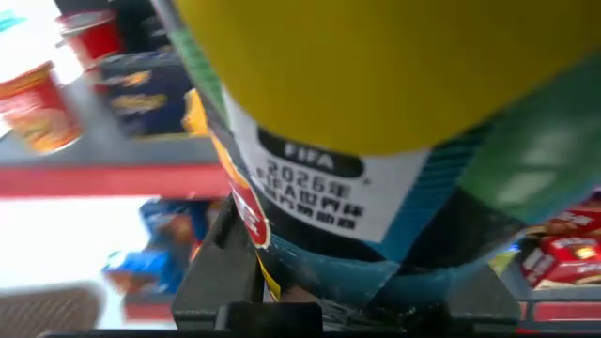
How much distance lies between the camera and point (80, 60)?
1.507ft

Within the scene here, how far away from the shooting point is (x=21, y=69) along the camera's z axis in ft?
1.069

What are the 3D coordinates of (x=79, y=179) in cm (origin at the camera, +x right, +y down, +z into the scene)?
(-26.7, 0.8, 37.3)

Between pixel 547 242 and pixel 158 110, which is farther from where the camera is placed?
pixel 547 242

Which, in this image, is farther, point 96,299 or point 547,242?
point 547,242

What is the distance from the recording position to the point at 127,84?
352 millimetres

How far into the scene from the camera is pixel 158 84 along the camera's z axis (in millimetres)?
356

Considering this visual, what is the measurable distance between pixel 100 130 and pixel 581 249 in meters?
0.864

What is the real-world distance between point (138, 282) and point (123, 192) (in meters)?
0.344

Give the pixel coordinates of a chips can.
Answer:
[376, 141]

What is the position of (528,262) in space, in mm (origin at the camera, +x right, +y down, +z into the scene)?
(484, 189, 654)

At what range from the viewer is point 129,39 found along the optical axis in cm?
54.5

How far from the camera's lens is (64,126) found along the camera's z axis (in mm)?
375

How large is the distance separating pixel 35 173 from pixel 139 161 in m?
0.124

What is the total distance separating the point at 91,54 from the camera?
17.81 inches

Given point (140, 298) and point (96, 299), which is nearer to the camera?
point (96, 299)

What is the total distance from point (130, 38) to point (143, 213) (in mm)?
367

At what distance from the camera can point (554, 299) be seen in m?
0.638
